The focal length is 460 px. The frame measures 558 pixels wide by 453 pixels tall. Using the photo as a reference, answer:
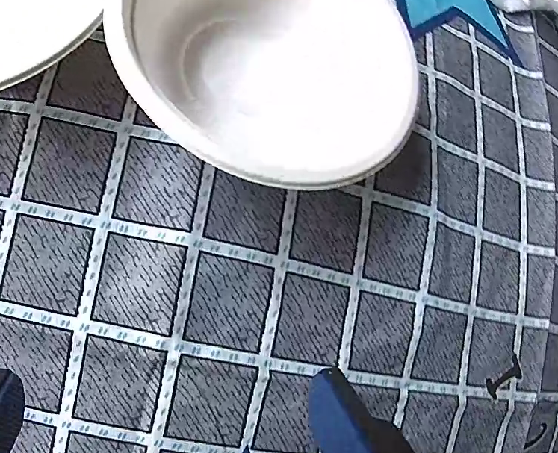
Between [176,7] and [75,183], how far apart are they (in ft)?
0.32

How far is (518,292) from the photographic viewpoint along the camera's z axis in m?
0.28

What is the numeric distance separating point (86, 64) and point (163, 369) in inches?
6.00

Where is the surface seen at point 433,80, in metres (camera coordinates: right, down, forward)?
(0.106, -0.096, 0.283)

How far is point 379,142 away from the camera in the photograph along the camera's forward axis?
20.0cm

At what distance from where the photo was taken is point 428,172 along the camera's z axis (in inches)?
10.47

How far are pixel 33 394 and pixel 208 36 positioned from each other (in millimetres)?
195

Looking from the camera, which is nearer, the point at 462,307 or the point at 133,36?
the point at 133,36

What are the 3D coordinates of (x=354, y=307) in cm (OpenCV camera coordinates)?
(4.0, 4.1, 23.4)

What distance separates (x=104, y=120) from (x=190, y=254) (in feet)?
0.25

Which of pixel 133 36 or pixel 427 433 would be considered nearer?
pixel 133 36

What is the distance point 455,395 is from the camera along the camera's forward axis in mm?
252

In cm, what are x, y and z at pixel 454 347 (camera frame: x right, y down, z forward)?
(10.8, 6.9, 25.6)

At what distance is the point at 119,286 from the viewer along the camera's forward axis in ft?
0.64

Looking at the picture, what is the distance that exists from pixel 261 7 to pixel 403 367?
0.677 feet

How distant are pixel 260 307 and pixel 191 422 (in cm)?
6.4

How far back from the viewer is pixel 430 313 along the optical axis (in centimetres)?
25.2

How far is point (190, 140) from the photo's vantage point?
6.51 inches

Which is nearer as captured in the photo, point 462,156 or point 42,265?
point 42,265

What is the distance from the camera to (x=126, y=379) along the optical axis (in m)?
0.19

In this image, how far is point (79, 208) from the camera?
19.3 cm
